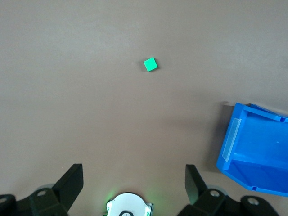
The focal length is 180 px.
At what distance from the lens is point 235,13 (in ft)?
1.770

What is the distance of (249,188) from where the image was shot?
53.0 cm

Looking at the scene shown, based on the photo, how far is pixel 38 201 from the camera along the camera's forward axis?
0.098 metres

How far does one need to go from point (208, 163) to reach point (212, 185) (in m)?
0.100

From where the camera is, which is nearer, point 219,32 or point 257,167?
point 219,32

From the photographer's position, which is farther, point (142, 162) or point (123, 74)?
point (142, 162)

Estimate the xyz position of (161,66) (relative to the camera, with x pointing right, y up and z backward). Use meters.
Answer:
(0.056, 0.149, -0.595)

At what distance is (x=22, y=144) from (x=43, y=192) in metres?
0.753

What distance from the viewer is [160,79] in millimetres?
607

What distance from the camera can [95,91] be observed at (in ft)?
2.076

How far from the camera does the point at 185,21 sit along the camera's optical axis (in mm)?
555

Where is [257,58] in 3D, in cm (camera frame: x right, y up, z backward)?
(36.7, 17.0, -56.8)

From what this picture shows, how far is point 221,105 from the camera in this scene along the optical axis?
614 mm

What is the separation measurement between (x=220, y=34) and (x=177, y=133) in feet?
1.200

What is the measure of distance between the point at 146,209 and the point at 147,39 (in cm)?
66.3

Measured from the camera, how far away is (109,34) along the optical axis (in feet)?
1.906
